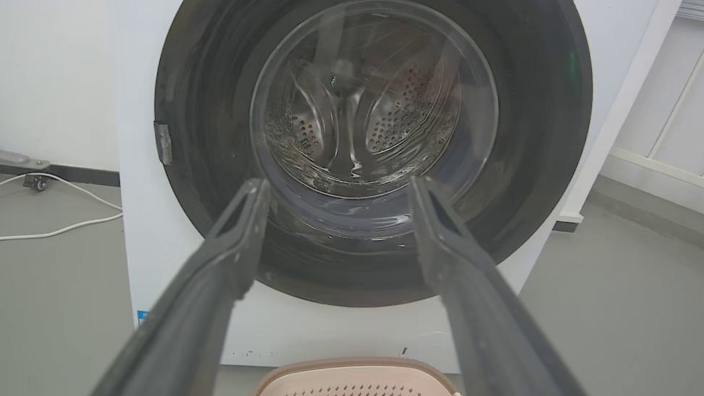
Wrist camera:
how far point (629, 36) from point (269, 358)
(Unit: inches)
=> 27.5 in
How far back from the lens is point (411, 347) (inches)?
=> 25.8 in
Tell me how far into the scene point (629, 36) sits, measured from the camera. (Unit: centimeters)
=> 40.7 cm
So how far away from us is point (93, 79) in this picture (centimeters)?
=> 91.1 cm
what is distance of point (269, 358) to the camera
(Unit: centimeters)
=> 63.2 cm
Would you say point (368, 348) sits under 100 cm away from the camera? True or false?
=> true
